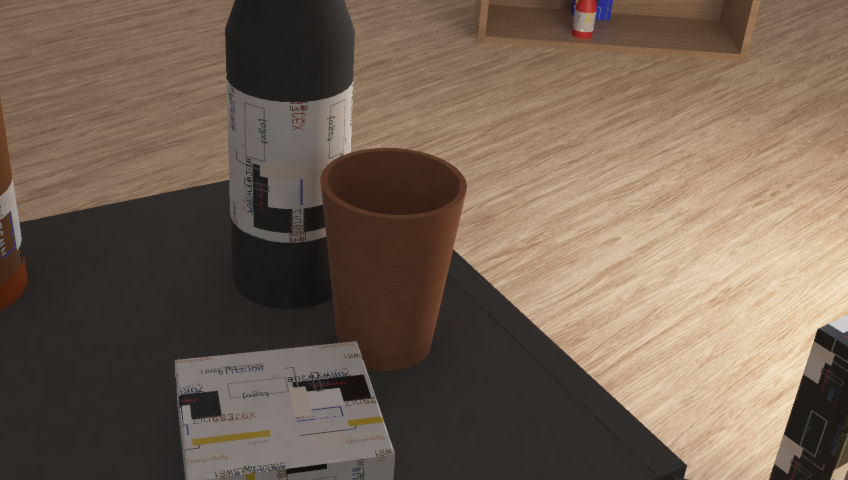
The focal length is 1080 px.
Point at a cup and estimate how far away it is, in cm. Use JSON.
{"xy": [390, 250], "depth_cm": 46.7}
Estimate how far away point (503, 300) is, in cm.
56.8
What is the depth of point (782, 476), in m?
1.011
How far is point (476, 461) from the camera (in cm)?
46.4
